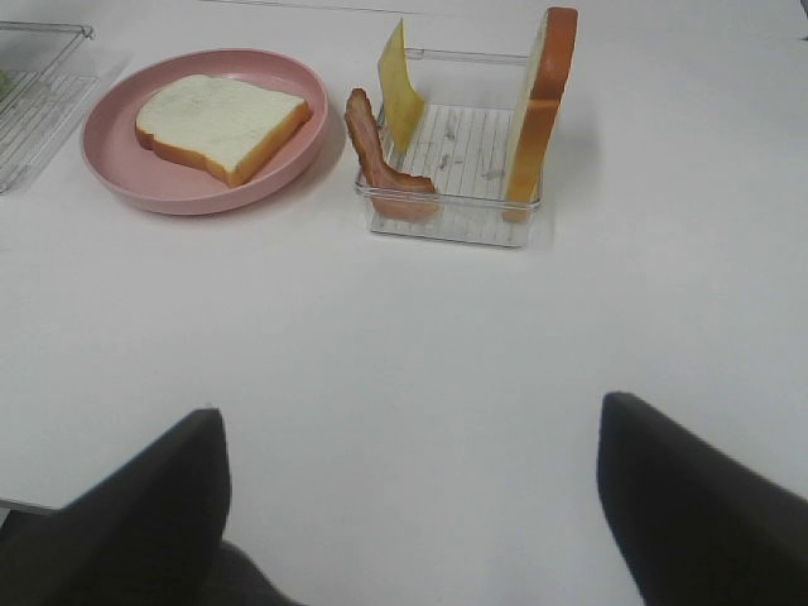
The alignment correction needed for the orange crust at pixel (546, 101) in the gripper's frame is 9.7 cm right and 3.4 cm up.
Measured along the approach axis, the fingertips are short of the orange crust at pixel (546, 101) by 31.9 cm.
